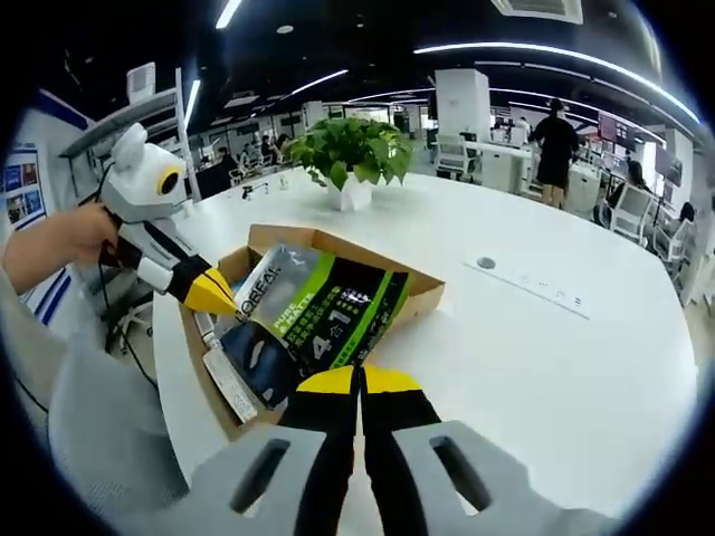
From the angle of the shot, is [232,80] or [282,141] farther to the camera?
[282,141]

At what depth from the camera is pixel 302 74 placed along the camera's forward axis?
3.81 m

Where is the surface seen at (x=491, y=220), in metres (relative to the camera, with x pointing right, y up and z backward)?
(0.375, 0.123, -0.585)

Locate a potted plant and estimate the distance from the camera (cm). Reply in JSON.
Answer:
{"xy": [355, 156], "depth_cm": 58.9}

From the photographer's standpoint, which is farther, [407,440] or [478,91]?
[478,91]

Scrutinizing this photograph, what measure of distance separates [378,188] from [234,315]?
2.742 ft

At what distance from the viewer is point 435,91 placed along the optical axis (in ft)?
14.20

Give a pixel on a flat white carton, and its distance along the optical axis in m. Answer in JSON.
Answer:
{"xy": [229, 385], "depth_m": 0.184}

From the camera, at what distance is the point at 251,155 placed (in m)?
5.40

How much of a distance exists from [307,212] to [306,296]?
62.3 centimetres

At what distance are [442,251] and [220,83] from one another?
208.78 inches

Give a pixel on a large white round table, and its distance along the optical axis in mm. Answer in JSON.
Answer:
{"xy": [536, 369], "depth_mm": 215}

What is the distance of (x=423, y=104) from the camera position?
15.998ft

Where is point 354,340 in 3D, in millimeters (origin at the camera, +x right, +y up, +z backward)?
(-2, -47, -139)

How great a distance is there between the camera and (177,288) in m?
0.15

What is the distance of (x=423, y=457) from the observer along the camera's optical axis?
4.3 cm

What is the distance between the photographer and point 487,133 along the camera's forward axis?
13.936 ft

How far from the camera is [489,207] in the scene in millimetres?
673

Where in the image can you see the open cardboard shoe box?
(416,293)

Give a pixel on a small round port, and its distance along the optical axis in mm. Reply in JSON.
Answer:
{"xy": [485, 264], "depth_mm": 418}

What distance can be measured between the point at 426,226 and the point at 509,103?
6.68 m
